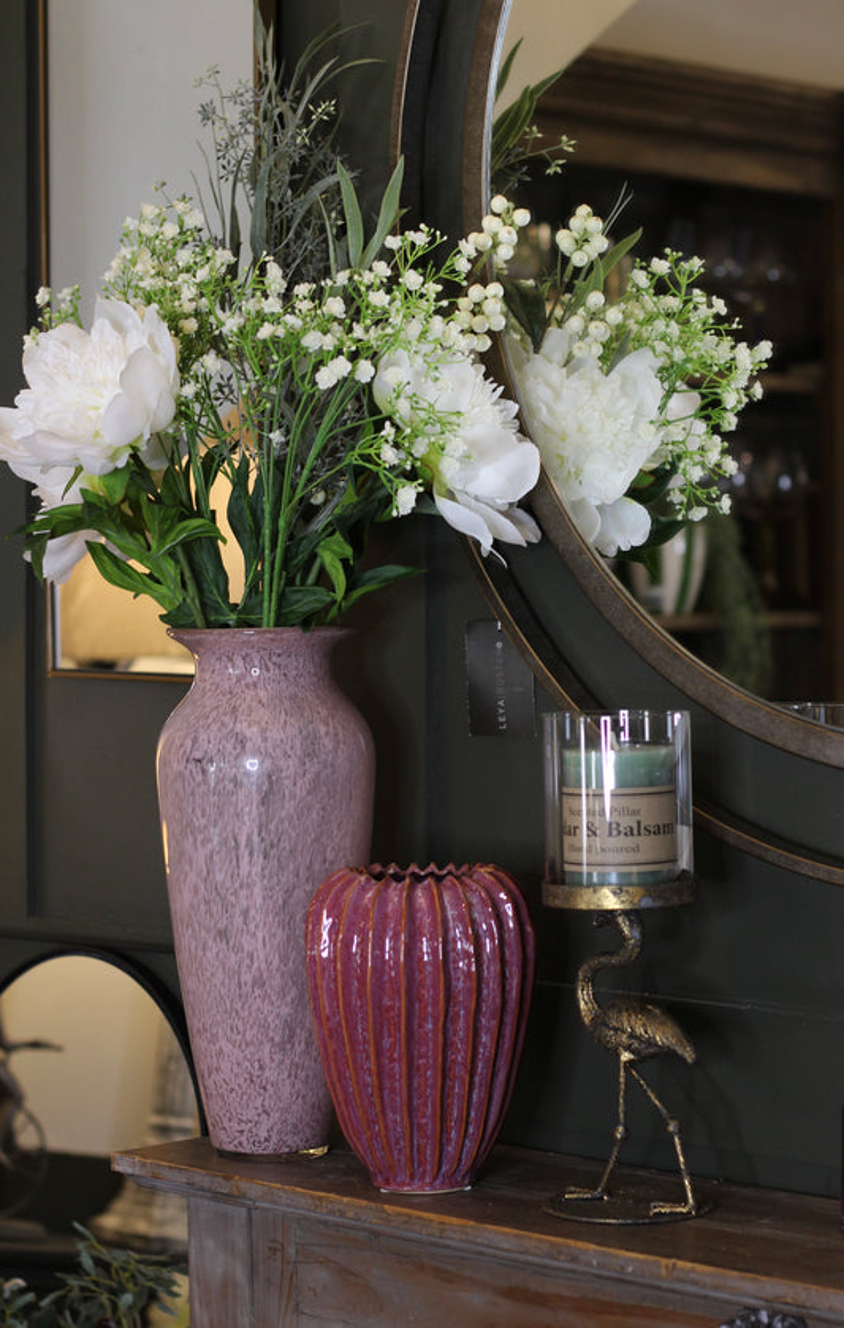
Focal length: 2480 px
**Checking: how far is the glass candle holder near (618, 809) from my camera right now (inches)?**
54.8

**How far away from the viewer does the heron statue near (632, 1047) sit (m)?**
1.395

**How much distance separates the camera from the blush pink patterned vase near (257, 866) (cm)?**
148.7

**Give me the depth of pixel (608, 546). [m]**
1.524

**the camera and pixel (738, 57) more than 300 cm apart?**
No.

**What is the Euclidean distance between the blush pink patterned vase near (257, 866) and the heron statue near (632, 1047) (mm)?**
254

